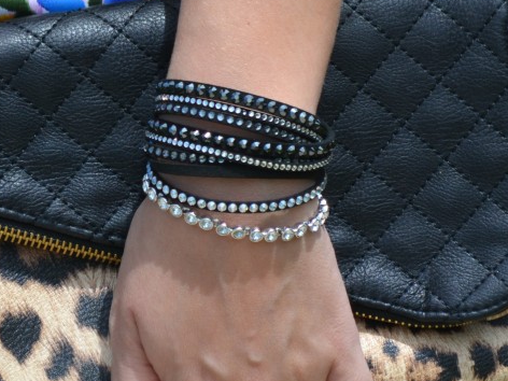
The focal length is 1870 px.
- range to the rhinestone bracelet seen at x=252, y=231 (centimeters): 65
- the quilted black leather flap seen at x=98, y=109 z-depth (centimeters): 71
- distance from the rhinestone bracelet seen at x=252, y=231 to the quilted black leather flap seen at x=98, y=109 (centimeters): 10
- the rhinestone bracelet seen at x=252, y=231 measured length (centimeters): 6
